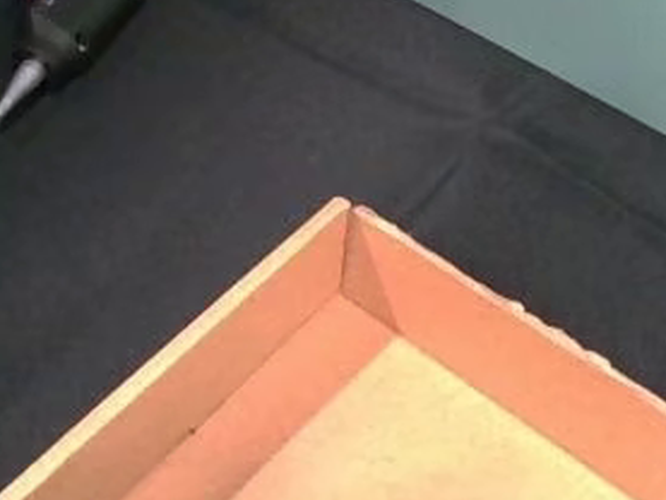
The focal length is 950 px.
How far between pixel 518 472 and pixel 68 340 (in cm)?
13.5

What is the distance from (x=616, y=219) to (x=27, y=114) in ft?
0.680

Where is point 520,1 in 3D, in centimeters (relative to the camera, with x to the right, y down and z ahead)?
(13.4, -18.0, 70.4)

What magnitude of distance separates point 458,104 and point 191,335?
15.9 centimetres

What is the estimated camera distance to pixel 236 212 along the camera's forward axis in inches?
12.37

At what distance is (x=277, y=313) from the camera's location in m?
0.267

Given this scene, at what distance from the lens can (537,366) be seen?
0.257 meters

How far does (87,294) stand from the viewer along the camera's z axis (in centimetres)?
28.9

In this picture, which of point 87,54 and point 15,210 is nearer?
point 15,210

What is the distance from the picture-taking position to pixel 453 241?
31.5 cm

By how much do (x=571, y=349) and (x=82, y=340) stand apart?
0.139 metres

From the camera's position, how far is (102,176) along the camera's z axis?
31.8cm

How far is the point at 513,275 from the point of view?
30.9 centimetres

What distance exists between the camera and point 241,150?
1.087ft

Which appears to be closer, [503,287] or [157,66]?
[503,287]

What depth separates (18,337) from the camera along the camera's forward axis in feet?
0.908

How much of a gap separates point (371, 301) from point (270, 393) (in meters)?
0.042

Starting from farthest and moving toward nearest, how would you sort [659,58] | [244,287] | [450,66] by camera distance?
[659,58] > [450,66] > [244,287]

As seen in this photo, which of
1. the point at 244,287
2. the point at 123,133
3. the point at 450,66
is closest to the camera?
the point at 244,287

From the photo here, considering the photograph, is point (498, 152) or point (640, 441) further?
point (498, 152)

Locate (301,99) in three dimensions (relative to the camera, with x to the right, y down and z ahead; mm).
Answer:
(-12, -55, 348)

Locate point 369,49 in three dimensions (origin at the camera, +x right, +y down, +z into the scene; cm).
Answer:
(1.3, -7.7, 36.7)

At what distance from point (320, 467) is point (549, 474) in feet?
0.206
